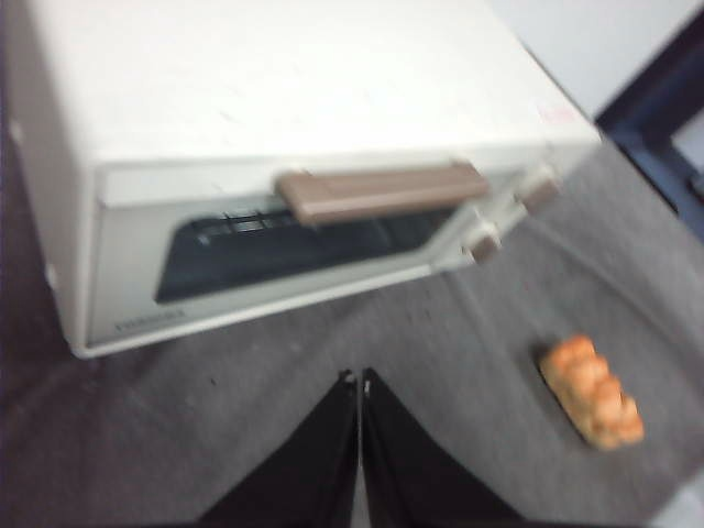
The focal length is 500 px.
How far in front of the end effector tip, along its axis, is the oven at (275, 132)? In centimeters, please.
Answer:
13.0 centimeters along the approach axis.
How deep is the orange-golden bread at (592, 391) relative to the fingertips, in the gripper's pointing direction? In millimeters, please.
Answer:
Estimated 289 millimeters.
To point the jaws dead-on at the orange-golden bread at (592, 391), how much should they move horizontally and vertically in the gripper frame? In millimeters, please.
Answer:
Go 213 millimeters to the right and 201 millimeters down.
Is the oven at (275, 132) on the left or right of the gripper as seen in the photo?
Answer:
Should be left.
